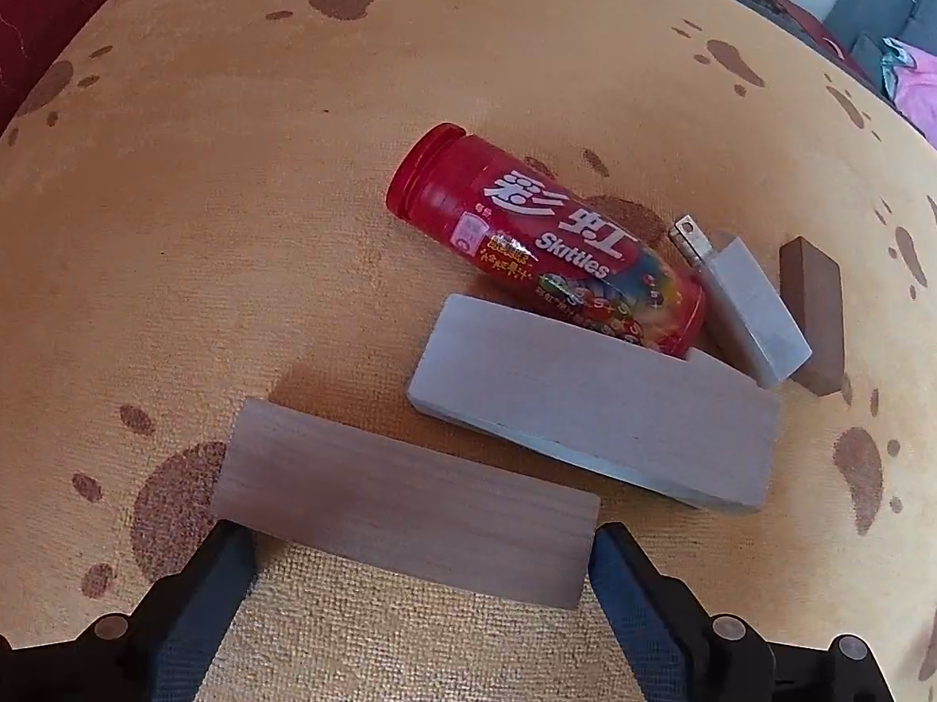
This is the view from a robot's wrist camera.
With a horizontal ruler's zero at the left edge of the photo, which has the smaller reading, the brown block at pixel column 808, row 275 or the pale wooden block at pixel column 306, row 479? Answer: the pale wooden block
Is the list [the pale wooden block at pixel column 306, row 479, the brown block at pixel column 808, row 275] already sorted by image x from largest to smallest, with x growing rightward? Answer: no
Which of the pale wooden block at pixel column 306, row 479 or the brown block at pixel column 808, row 275 has the larger y coordinate if y increases downward in the image? Answer: the pale wooden block
